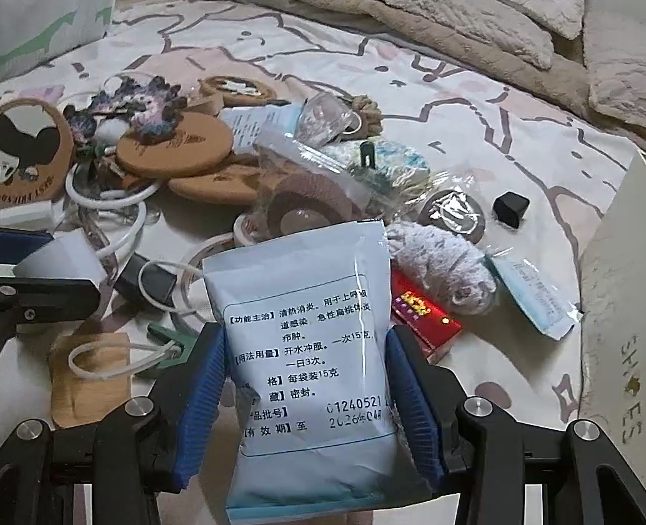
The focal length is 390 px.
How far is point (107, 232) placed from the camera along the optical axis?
239 mm

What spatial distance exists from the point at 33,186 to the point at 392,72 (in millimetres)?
530

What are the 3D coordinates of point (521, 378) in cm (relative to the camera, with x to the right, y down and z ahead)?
(11.3, 6.7, 19.1)

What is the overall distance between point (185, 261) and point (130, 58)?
42.8 cm

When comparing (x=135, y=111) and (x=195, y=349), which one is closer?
(x=195, y=349)

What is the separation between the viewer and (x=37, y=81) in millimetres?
368

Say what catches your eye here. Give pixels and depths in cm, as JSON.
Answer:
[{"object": "glossy pale-blue sachet", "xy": [305, 367], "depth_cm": 10.3}]

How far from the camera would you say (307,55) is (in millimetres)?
570

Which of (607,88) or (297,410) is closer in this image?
(297,410)

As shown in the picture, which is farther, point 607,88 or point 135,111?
point 607,88

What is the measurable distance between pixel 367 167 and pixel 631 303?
0.189 m

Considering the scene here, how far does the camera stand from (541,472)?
6.6cm

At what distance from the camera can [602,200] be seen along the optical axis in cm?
37.8

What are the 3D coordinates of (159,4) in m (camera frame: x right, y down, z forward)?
(-0.359, -0.565, 0.654)

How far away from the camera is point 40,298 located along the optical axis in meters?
0.120

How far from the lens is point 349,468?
0.298 feet

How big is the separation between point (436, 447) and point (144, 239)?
0.230 m

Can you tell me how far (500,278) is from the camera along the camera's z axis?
0.675ft
